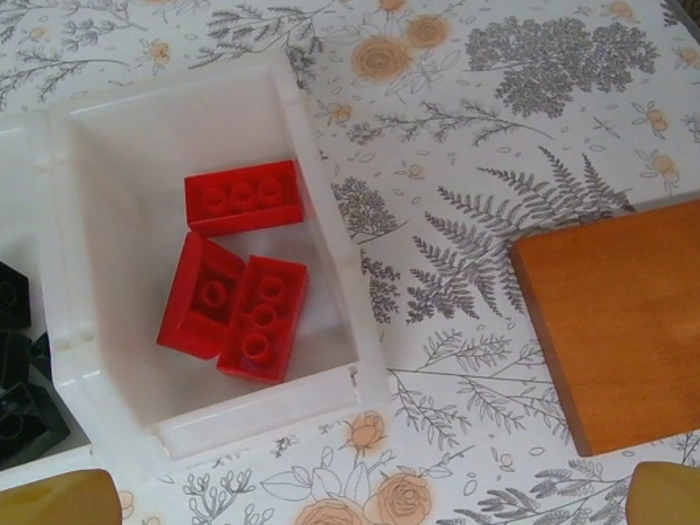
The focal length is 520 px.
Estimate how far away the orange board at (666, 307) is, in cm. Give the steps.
Actual size ≈ 12.0 cm
Endpoints: (646, 213), (693, 429)
Apparent size = √((693 - 646)² + (429 - 213)²) = 221 px
Distance from the camera = focal length × actual size / apparent size = 520 × 12.0 / 221 = 28.2 cm
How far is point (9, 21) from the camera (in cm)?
37.4
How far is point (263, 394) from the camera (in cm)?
23.3
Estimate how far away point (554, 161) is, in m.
0.325
